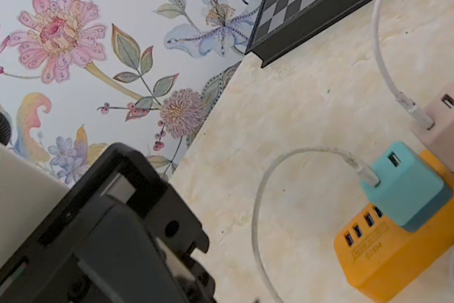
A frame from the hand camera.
the teal charger at x=410, y=192 width: 5.0 centimeters
the teal charger at x=410, y=192 observed depth: 29.0 centimeters
camera range to the orange power strip at x=383, y=256: 31.6 centimeters
